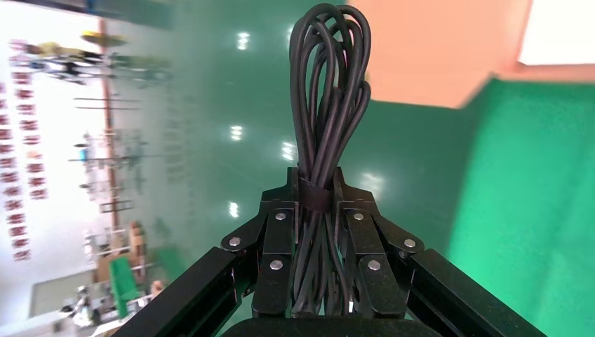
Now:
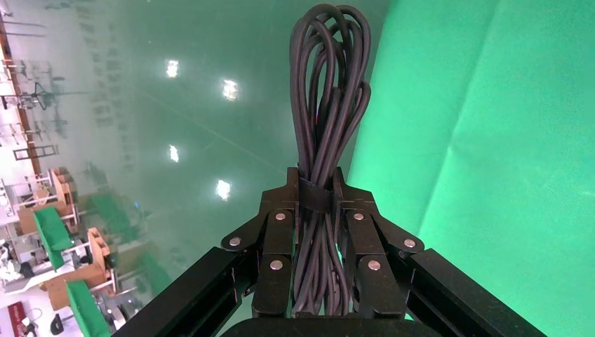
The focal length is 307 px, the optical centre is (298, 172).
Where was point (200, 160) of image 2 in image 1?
hidden
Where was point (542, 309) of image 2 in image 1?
out of view
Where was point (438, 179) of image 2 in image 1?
[543, 282]
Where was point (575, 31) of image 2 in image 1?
out of view
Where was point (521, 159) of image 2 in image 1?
out of view
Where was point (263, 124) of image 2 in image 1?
hidden
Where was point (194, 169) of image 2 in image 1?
hidden
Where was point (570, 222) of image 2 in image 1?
out of view
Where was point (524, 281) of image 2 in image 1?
out of view
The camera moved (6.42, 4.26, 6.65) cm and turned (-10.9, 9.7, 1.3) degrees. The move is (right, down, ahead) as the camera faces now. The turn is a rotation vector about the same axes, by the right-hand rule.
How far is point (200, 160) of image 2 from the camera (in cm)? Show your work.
Match in image 1: hidden, so can't triangulate
Depth ≈ 68.0 cm
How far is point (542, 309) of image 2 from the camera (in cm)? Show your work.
Match in image 1: out of view, so can't triangulate
Depth ≈ 32.0 cm
